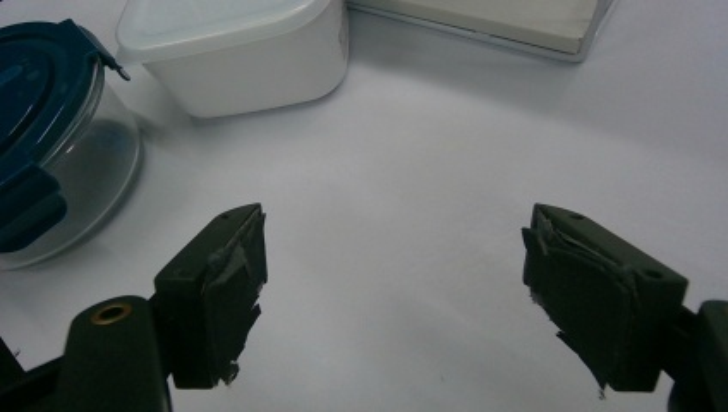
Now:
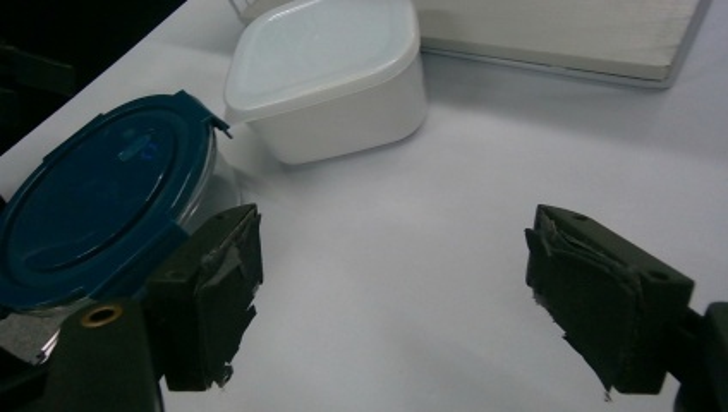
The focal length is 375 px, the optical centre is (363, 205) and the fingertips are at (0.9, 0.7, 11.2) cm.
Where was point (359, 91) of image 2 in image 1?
[266, 39]
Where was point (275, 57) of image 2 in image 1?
out of view
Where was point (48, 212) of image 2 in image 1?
out of view
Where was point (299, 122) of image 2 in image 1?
[203, 69]
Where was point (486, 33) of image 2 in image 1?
out of view
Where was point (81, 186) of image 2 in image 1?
out of view
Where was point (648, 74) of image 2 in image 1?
[562, 46]
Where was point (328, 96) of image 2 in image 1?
[232, 42]
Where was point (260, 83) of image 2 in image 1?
[157, 20]
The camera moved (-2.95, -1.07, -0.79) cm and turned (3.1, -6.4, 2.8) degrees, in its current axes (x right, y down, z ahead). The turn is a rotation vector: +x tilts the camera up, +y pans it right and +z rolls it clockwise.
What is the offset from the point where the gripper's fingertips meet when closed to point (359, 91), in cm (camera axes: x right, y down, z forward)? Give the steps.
Match in image 1: (266, 39)
Lens distortion: small
Without the rotation = (266, 39) rotated by (-3.1, 6.4, -2.8) degrees = (304, 70)
Shift in x = 304 - 359 = -55 px
Pixels from centre = 304 - 363 = -59 px
Depth = (focal length × move right - pixels from centre × move ahead) / shift = (375 × (-2.95) - (-59) × (-0.79)) / (-55) = (-1106.25 - 46.61) / (-55) = -1152.86 / (-55) = 21.0 cm
Right of the camera = (x - centre x) × depth / focal length = (359 - 363) × 21.0 / 375 = -0.2 cm
Down from the camera = (y - centre y) × depth / focal length = (91 - 205) × 21.0 / 375 = -6.4 cm
From the fingertips = (right, down, depth) - fingertips = (-0.2, -6.4, 21.0) - (0.9, 0.7, 11.2) = (-1.1, -7.1, 9.8) cm
Is that point where the fingertips would close? no
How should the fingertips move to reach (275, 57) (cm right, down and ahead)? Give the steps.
Match in image 1: out of view, so can't triangulate
Depth ≈ 23.7 cm
Right of the camera = (x - centre x) × depth / focal length = (275 - 363) × 23.7 / 375 = -5.6 cm
Down from the camera = (y - centre y) × depth / focal length = (57 - 205) × 23.7 / 375 = -9.4 cm
From the fingertips = (right, down, depth) - fingertips = (-5.6, -9.4, 23.7) - (0.9, 0.7, 11.2) = (-6.5, -10.1, 12.5) cm
Is that point where the fingertips would close? no
